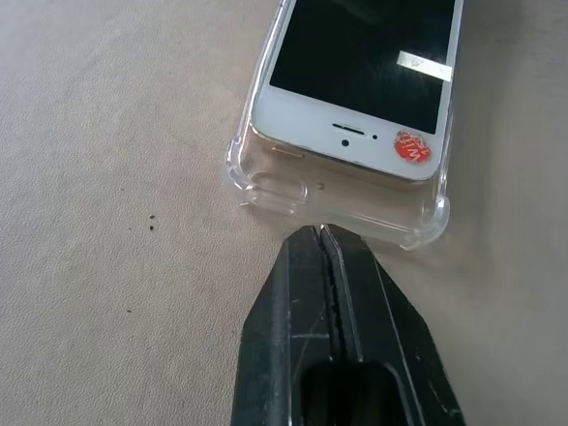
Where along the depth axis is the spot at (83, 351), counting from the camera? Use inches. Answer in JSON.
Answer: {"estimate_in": 3.6}
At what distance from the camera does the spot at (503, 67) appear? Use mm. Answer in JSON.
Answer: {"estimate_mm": 138}
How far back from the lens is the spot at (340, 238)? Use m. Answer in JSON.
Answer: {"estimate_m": 0.088}
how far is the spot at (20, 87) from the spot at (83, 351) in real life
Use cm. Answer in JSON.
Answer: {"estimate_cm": 8.6}
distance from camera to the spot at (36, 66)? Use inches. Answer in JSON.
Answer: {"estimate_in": 4.8}
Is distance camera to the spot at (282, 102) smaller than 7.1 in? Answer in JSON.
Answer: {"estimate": true}
